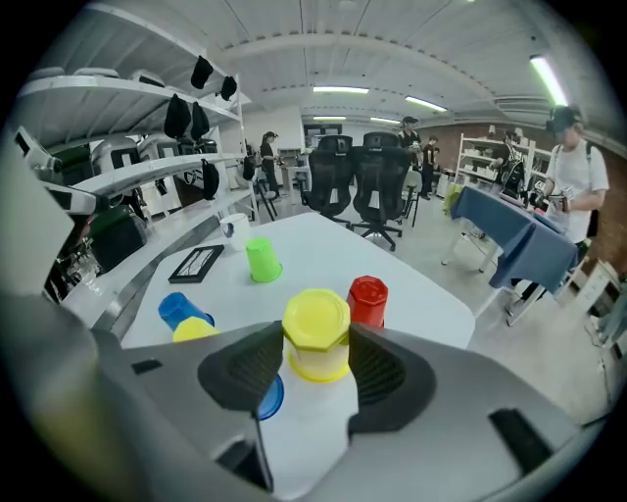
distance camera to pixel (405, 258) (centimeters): 139.3
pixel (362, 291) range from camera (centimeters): 17.1
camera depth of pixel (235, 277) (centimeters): 31.2
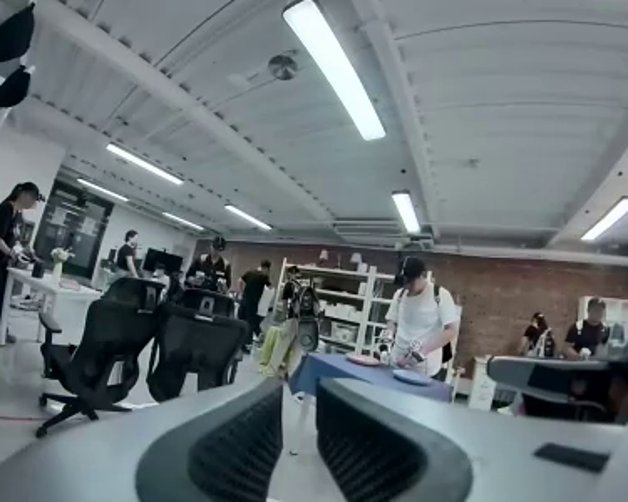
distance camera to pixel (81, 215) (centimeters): 407.8
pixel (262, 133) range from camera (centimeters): 277.5
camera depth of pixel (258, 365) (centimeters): 369.3
